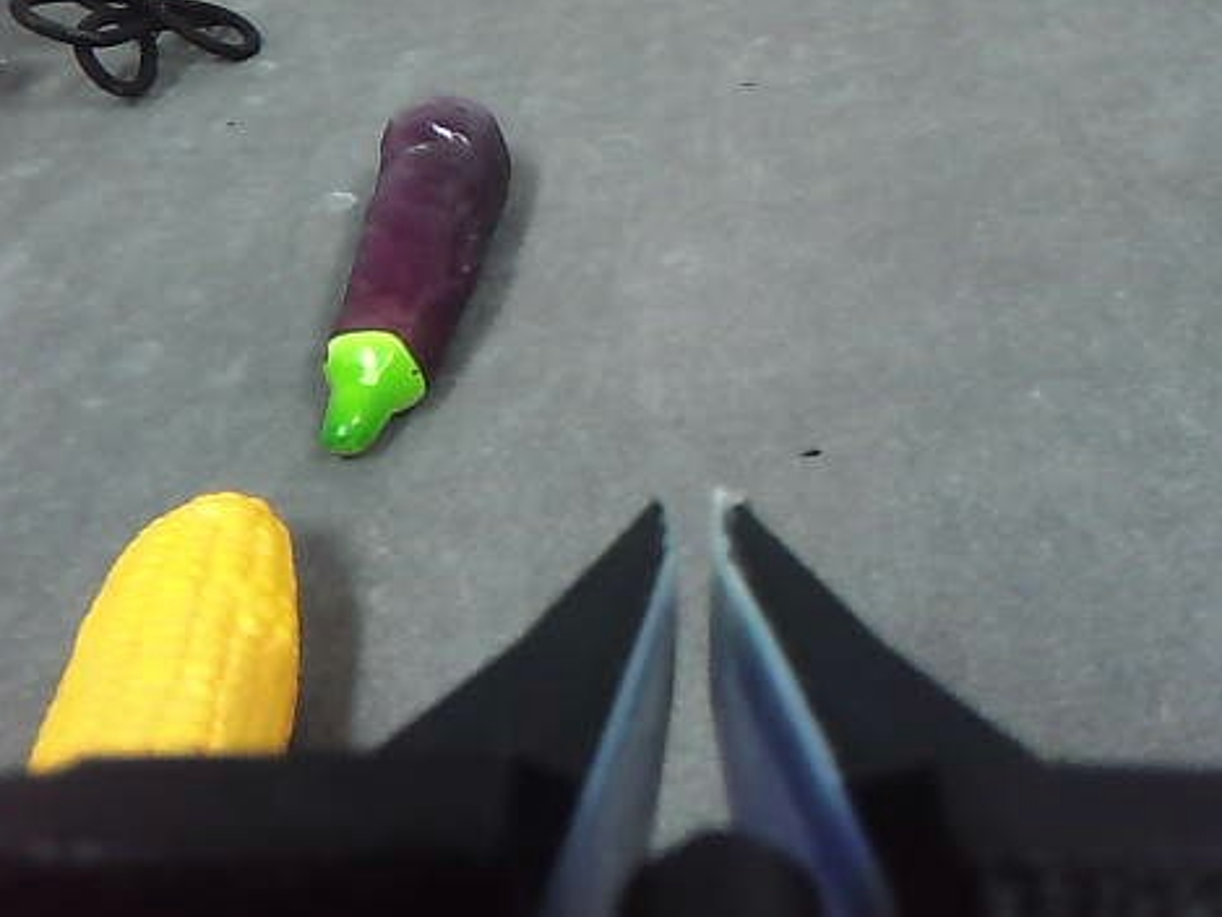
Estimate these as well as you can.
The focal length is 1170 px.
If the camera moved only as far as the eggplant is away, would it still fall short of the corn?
no

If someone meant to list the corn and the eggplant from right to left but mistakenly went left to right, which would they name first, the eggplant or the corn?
the corn

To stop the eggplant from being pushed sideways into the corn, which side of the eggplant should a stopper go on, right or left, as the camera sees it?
left

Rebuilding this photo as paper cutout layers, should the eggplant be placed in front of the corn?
no

